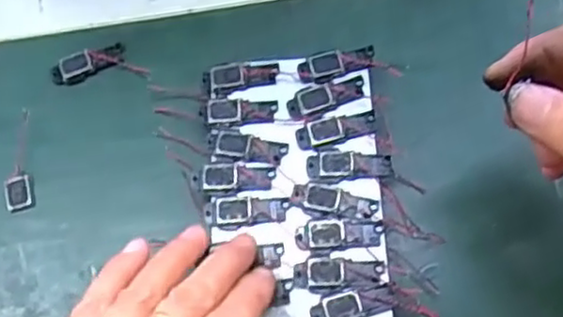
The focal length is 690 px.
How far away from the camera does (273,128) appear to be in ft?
1.13

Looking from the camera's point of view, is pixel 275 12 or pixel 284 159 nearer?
pixel 284 159

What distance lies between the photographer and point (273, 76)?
35.5 cm

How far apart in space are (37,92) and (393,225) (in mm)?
201

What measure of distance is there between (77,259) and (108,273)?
0.179ft

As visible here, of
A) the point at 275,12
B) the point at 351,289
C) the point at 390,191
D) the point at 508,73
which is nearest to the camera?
the point at 508,73

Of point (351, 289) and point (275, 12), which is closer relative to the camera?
point (351, 289)

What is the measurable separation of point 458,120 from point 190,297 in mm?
165

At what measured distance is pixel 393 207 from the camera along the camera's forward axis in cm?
34.2

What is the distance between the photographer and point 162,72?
14.81 inches

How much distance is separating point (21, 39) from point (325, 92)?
0.18 meters

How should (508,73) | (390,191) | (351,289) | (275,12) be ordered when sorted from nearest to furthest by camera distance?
1. (508,73)
2. (351,289)
3. (390,191)
4. (275,12)

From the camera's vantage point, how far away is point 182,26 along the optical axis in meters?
0.39

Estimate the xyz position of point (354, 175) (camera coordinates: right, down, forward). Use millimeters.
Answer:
(35, 8, 333)

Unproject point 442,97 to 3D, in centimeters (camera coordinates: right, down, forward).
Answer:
(8.3, -3.1, 35.5)

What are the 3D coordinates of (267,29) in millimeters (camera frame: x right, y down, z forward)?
(-8, -71, 383)

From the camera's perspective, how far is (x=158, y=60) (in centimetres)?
37.9

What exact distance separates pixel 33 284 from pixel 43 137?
0.08 metres

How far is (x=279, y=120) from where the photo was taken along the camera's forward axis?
0.35m

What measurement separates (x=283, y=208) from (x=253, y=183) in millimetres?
19

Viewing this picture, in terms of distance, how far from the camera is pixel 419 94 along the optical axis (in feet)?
1.17

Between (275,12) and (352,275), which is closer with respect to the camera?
(352,275)

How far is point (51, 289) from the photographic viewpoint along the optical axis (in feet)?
1.11
